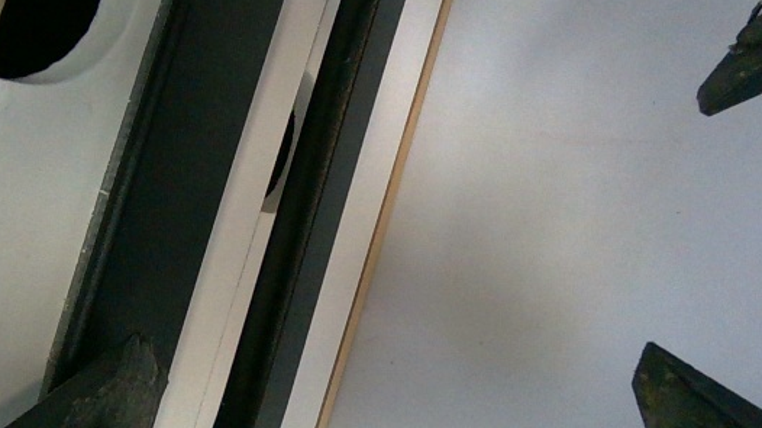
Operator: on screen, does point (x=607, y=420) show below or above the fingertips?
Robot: In the image, point (x=607, y=420) is below the fingertips.
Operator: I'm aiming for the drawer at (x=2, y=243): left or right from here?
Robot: Easy: left.
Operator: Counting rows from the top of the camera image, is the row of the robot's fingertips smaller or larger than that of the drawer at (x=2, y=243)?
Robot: The row number is larger for the robot's fingertips.
